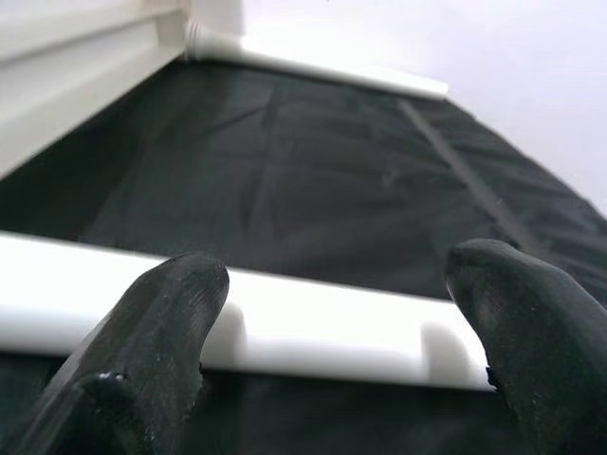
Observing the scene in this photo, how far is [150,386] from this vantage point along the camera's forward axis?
0.06m

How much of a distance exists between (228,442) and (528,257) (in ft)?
0.30

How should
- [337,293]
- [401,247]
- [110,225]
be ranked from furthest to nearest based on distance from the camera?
[401,247]
[110,225]
[337,293]

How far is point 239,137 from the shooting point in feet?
1.01

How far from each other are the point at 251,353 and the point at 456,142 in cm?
35.1

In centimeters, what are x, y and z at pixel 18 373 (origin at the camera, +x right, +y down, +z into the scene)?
(-8.0, 4.3, 10.9)

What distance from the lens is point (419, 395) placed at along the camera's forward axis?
128 mm

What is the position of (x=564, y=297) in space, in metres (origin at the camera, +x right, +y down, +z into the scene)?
(0.045, 0.013, 0.066)

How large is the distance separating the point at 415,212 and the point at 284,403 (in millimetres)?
167

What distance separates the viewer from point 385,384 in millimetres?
129

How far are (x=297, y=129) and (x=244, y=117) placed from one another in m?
0.05

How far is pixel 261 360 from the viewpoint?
0.12 metres

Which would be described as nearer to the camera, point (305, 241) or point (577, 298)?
point (577, 298)

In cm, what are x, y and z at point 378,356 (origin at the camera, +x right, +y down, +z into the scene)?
(2.5, 4.4, 12.5)

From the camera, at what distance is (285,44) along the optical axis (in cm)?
54.0

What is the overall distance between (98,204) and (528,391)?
0.20m

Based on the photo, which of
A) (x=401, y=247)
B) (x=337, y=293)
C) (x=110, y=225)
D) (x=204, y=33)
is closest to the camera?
(x=337, y=293)

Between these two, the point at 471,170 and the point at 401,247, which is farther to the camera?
the point at 471,170

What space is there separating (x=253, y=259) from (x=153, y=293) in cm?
11.1

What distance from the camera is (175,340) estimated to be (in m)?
0.07

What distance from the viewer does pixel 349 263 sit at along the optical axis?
0.629ft

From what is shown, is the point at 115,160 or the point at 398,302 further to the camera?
the point at 115,160

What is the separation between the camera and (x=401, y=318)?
0.424ft
